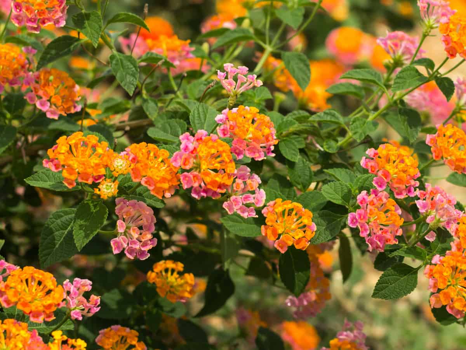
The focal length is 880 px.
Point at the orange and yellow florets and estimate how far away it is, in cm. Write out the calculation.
Location: (288, 224)
Endpoints: (264, 207), (309, 240)
Size in pixels = sqrt((309 - 264)**2 + (240 - 207)**2) = 56 px
Real size ~ 3.2 cm
Distance from the camera = focal length * real size / size in pixels = 880 * 3.2 / 56 = 50.3 cm
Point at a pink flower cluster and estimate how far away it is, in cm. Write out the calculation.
Location: (377, 219)
Endpoints: (366, 191), (384, 248)
Size in pixels = sqrt((384 - 366)**2 + (248 - 191)**2) = 60 px
Real size ~ 3.5 cm
Distance from the camera = focal length * real size / size in pixels = 880 * 3.5 / 60 = 51.3 cm
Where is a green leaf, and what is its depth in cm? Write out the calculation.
Location: (57, 238)
Endpoints: (47, 266), (66, 209)
Size in pixels = sqrt((66 - 47)**2 + (266 - 209)**2) = 60 px
Real size ~ 3.6 cm
Distance from the camera = focal length * real size / size in pixels = 880 * 3.6 / 60 = 52.8 cm
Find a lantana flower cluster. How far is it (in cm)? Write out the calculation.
Location: (133, 229)
Endpoints: (132, 200), (137, 258)
Size in pixels = sqrt((137 - 132)**2 + (258 - 200)**2) = 58 px
Real size ~ 3.4 cm
Distance from the camera = focal length * real size / size in pixels = 880 * 3.4 / 58 = 51.6 cm
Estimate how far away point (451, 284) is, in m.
0.512
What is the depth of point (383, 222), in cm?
50.9
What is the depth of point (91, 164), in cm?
49.1
